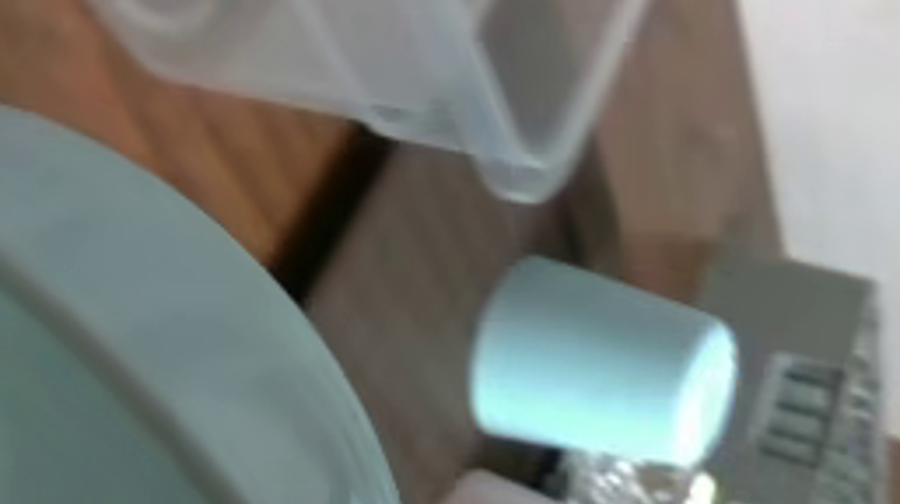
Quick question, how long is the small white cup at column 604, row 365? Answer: About 100 millimeters, I think.
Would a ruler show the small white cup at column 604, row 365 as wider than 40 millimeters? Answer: yes
